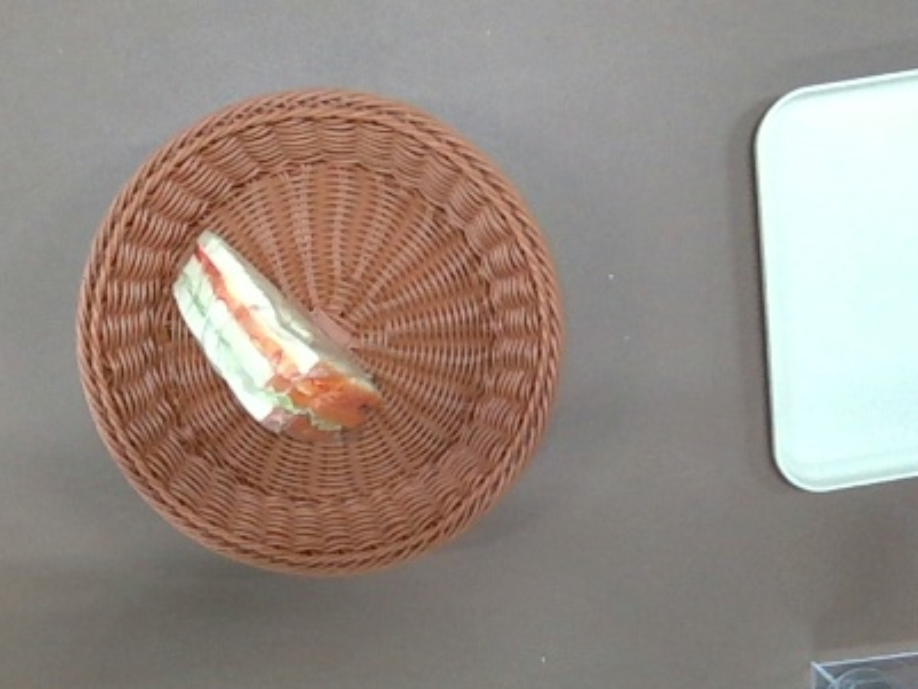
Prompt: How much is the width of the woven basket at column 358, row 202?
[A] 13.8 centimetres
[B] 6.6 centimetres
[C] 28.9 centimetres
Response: [C]

